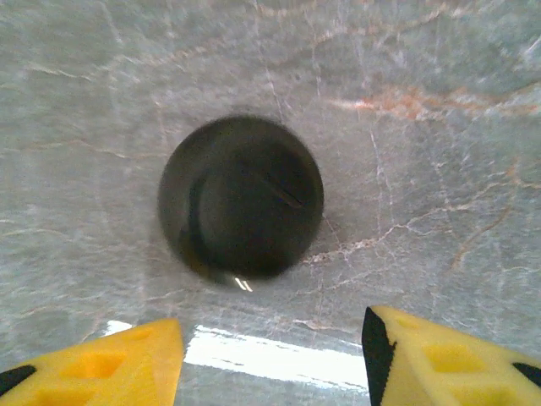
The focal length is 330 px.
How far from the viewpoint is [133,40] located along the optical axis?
10.3 centimetres

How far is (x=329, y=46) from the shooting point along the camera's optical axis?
107 mm

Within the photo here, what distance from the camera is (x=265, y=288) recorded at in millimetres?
120

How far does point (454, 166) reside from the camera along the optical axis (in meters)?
0.117

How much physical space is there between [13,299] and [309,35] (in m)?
0.134

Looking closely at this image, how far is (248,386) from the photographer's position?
0.413ft

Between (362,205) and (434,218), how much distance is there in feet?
0.091

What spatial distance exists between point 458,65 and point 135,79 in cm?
10.7

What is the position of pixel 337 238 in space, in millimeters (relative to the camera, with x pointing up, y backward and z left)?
(-12, -118, -25)

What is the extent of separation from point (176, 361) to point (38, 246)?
0.210 feet

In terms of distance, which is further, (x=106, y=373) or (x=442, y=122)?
(x=442, y=122)

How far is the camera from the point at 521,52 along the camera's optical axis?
11.2cm

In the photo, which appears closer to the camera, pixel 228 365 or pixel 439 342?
pixel 439 342

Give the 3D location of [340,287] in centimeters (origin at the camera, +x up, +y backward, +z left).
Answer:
(-3.1, -12.2, -2.7)

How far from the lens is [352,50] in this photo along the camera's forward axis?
10.8 cm

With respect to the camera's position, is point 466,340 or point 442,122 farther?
point 442,122

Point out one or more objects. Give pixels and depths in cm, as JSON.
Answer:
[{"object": "black round disc", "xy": [241, 207], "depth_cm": 10.4}]

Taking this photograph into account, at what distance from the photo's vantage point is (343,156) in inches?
4.47
